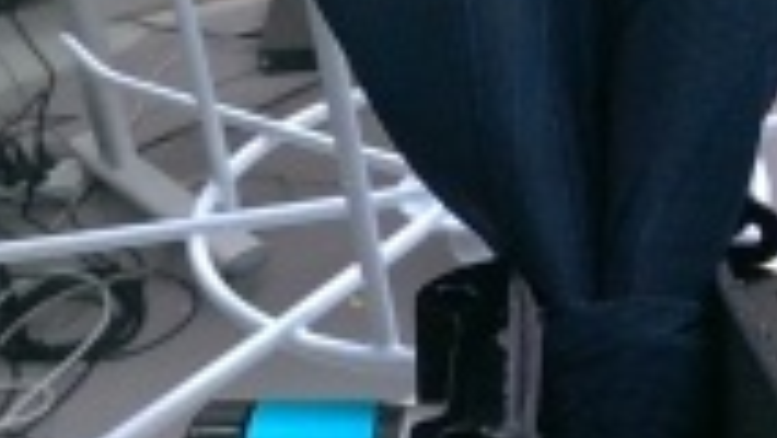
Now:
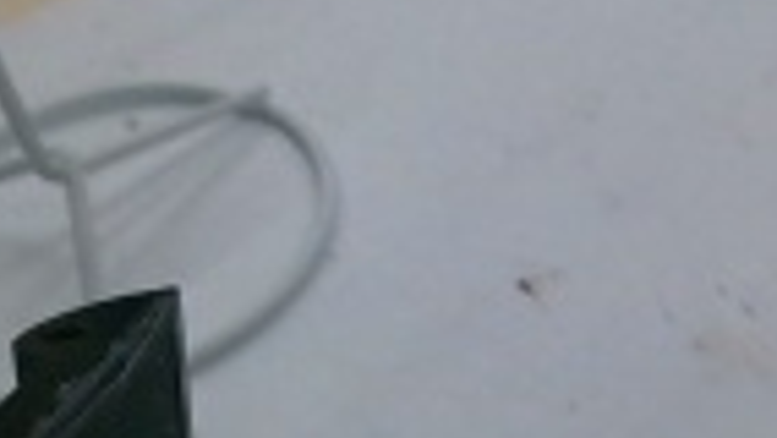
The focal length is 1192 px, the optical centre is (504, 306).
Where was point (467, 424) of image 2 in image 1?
out of view
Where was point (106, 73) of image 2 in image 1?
out of view
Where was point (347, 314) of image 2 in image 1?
out of view
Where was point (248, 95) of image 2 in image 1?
out of view
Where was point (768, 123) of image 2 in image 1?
out of view
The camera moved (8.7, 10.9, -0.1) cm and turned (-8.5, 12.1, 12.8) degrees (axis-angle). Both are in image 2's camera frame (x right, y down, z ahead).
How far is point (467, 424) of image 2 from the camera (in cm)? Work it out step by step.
Match in image 1: out of view, so can't triangulate
Estimated depth ≈ 29.2 cm
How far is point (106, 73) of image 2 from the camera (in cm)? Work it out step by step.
Match in image 1: out of view, so can't triangulate
Estimated depth ≈ 41.1 cm
